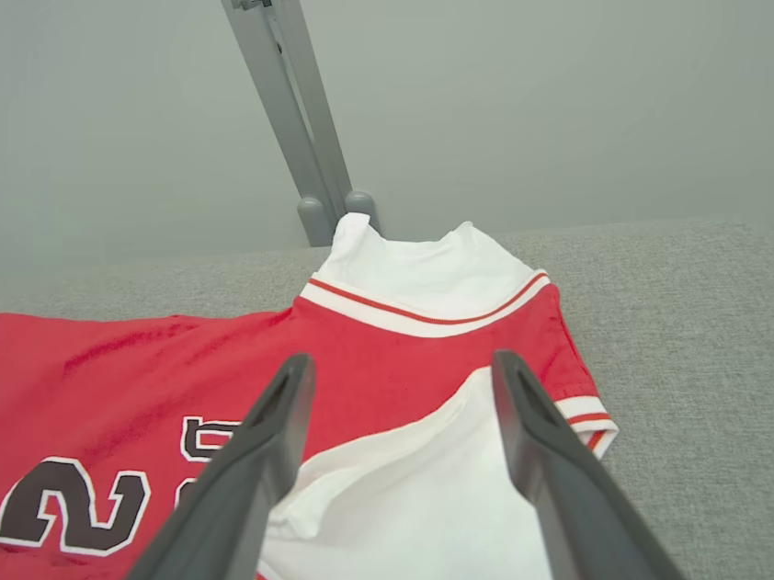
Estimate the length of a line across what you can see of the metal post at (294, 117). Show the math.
True size ≈ 7.6 cm
Opposite edges: (271, 126), (328, 105)
Size in pixels = √((328 − 271)² + (126 − 105)²) = 61 px
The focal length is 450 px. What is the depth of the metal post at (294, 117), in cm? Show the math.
Distance from the camera = focal length × true size / size in pixels = 450 × 7.6 / 61 = 56.1 cm
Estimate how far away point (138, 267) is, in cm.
37.5
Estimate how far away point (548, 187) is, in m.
0.569
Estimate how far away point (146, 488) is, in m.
0.219
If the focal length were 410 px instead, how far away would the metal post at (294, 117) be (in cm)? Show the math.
Distance from the camera = focal length × true size / size in pixels = 410 × 7.6 / 61 = 51.1 cm
